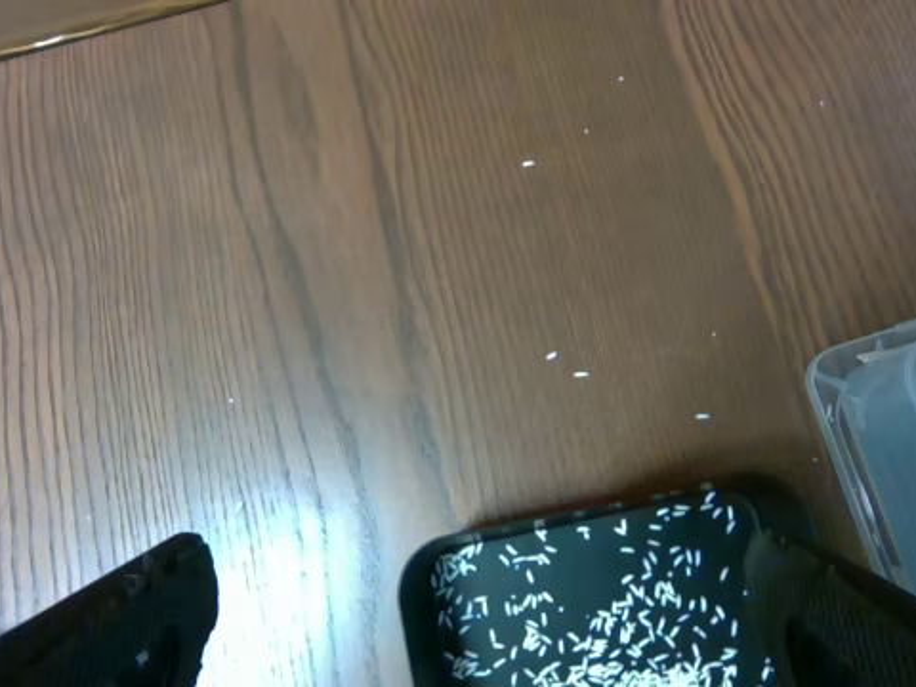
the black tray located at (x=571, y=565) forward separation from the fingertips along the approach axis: 0.160 meters
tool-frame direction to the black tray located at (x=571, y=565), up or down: Down
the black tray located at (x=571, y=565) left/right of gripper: Right
